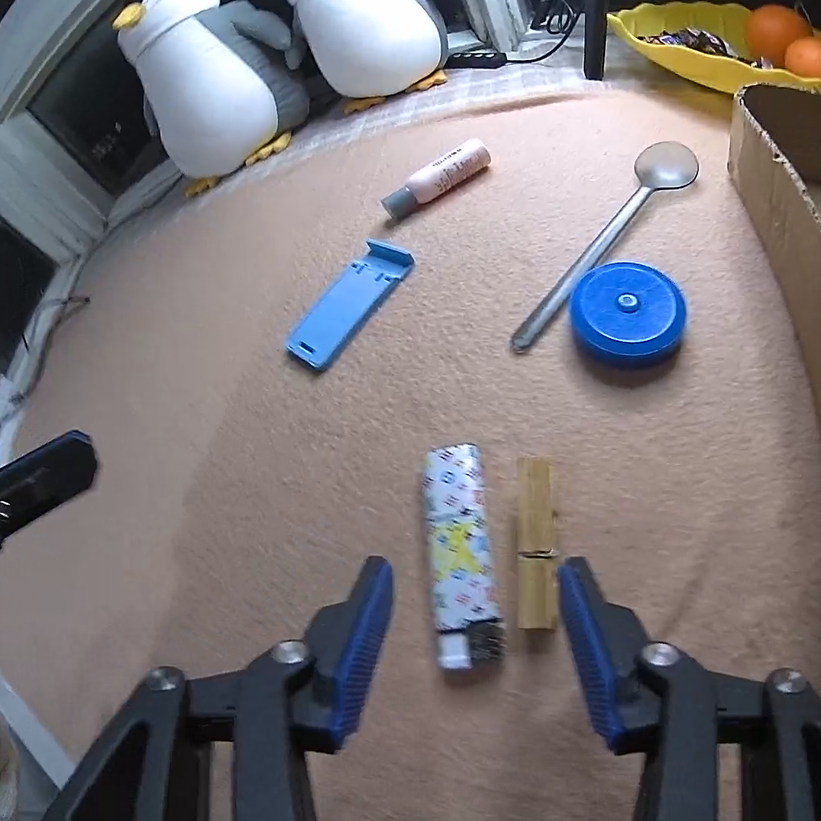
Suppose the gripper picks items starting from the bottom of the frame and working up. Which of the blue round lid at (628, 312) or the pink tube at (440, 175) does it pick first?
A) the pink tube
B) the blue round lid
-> B
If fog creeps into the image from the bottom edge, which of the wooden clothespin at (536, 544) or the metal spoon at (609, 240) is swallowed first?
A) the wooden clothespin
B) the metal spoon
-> A
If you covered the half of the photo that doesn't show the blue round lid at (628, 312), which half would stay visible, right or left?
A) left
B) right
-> B
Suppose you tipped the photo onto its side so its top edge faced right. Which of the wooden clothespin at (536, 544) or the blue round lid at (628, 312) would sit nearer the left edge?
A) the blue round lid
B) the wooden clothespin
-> B
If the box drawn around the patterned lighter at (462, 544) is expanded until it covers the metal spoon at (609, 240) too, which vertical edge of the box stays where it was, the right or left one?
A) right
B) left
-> B
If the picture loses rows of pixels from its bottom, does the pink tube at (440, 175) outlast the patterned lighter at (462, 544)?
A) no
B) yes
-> B
